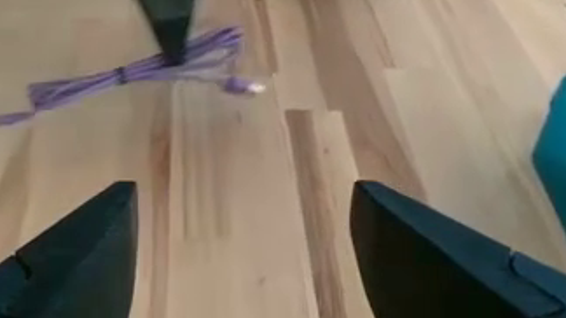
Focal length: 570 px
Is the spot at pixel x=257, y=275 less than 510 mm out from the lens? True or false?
True.

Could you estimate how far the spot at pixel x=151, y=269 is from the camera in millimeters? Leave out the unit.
340

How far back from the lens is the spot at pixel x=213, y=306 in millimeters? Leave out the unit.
332

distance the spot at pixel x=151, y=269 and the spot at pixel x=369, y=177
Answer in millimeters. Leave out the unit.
162

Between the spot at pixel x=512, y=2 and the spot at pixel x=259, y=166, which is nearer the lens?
spot at pixel x=259, y=166

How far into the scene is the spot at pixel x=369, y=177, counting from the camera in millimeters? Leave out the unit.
406

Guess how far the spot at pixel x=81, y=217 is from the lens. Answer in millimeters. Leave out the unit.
85

